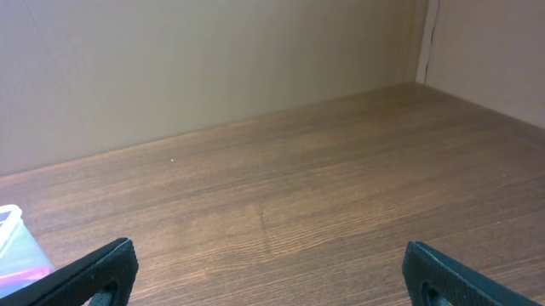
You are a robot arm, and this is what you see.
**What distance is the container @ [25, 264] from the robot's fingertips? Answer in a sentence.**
The separation between the fingertips and the container measures 12.6 inches.

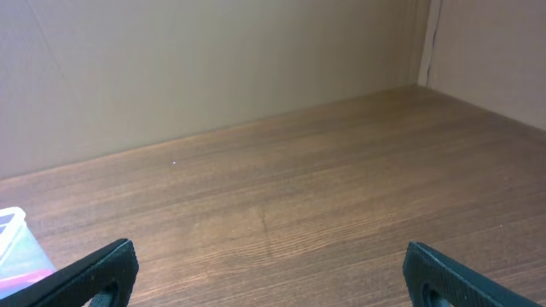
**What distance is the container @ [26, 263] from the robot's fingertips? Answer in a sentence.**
The separation between the fingertips and the container measures 12.7 inches.

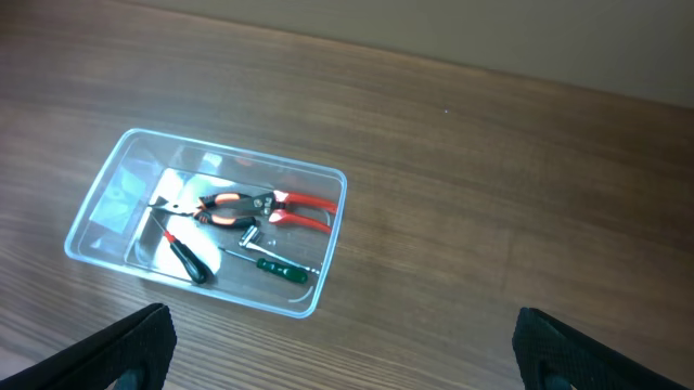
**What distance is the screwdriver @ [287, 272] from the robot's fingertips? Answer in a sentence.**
The separation between the fingertips and the screwdriver @ [287, 272] measures 15.7 inches.

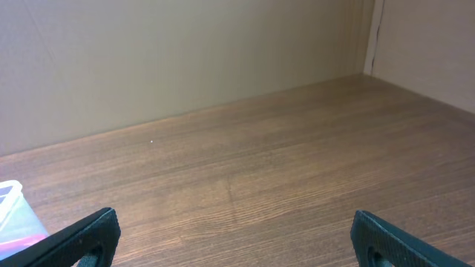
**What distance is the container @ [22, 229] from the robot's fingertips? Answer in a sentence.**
The separation between the fingertips and the container measures 12.6 inches.

